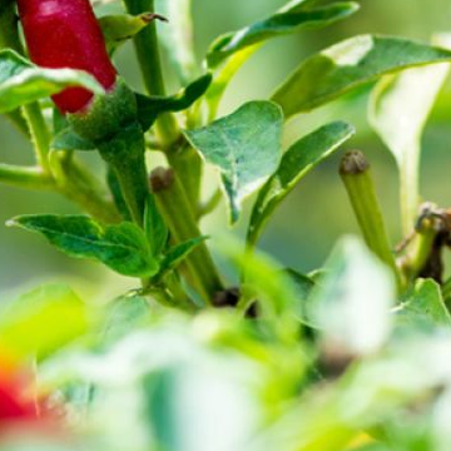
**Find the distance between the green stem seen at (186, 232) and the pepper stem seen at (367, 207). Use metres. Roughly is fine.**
0.02 m

